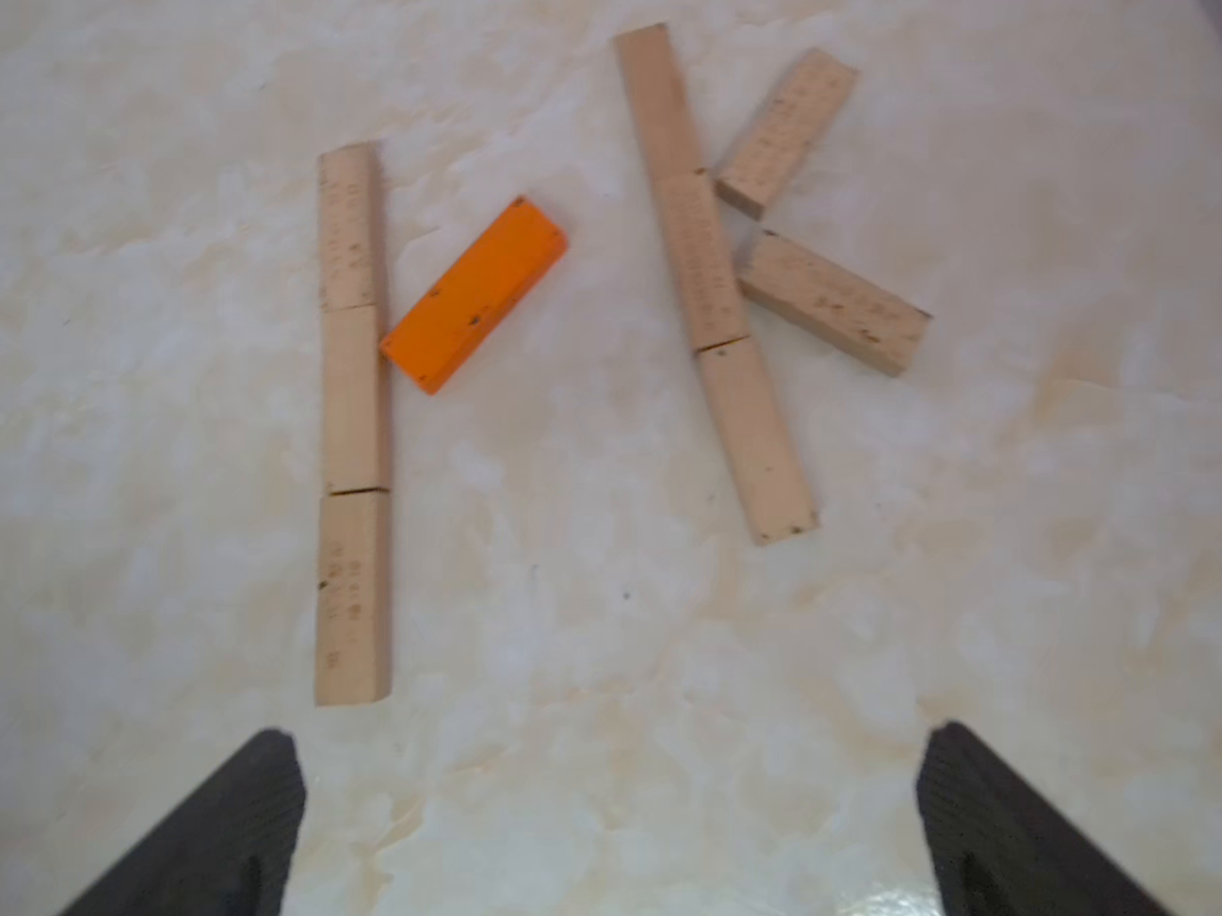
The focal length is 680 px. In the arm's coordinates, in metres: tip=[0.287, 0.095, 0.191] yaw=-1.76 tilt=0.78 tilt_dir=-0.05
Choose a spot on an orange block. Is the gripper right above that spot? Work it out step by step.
Orange block: at (474, 295)
Where the gripper would land: (659, 669)
Error right in the picture: about -0.077 m
Error up in the picture: about 0.141 m
Picture right, in the arm's axes = (cos(yaw), sin(yaw)) = (cos(-1.76), sin(-1.76)) = (-0.188, -0.982)
Picture up, in the arm's axes = (-sin(yaw), cos(yaw)) = (0.982, -0.188)
Move = error right * picture right + error up * picture up = -0.077 * (-0.188, -0.982) + 0.141 * (0.982, -0.188) = (0.153, 0.049) m
New position = tip + move = (0.287, 0.095) + (0.153, 0.049) = (0.440, 0.144) m
Distance to move = sqrt(0.153^2 + 0.049^2) = 0.161 m
Lined up (within 0.02 m)? 0.161 >= 0.02, so no
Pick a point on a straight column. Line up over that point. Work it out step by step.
Straight column: at (353, 422)
Where the gripper would land: (659, 669)
Error right in the picture: about -0.126 m
Error up in the picture: about 0.090 m
Picture right, in the arm's axes = (cos(yaw), sin(yaw)) = (cos(-1.76), sin(-1.76)) = (-0.188, -0.982)
Picture up, in the arm's axes = (-sin(yaw), cos(yaw)) = (0.982, -0.188)
Move = error right * picture right + error up * picture up = -0.126 * (-0.188, -0.982) + 0.090 * (0.982, -0.188) = (0.112, 0.107) m
New position = tip + move = (0.287, 0.095) + (0.112, 0.107) = (0.399, 0.202) m
Distance to move = sqrt(0.112^2 + 0.107^2) = 0.155 m
Lined up already (within 0.02 m)? 0.155 >= 0.02, so no
